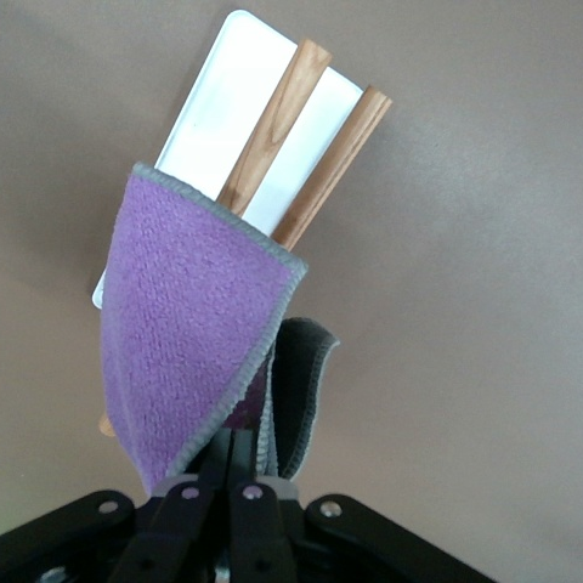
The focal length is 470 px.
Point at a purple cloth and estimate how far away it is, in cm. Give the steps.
Position in the image: (198, 292)
Opposite edges: (120, 442), (224, 209)
Span in pixels = sqrt((224 - 120)^2 + (442 - 209)^2) = 255 px
Real span: about 8.4 cm
Distance = focal length * real span / span in pixels = 470 * 8.4 / 255 = 15.5 cm
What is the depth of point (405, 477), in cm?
54.2
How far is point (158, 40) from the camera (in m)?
0.297
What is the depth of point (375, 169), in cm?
35.3
